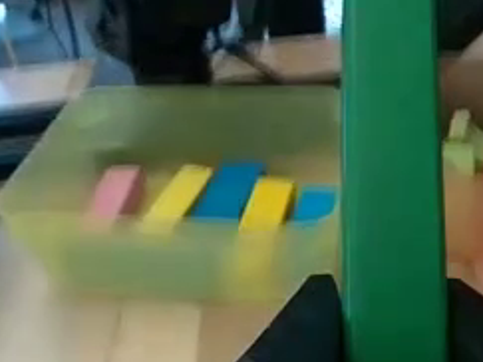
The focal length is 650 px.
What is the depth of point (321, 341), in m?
0.08
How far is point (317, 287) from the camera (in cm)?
10.1
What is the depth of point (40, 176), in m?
0.38
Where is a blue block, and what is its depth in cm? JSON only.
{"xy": [229, 189], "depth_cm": 41.6}
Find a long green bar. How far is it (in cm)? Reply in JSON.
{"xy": [392, 183], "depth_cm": 9.6}
